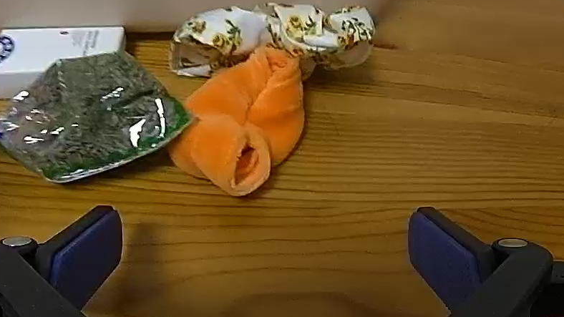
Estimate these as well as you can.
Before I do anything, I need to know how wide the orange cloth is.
Looks like 1.7 in.
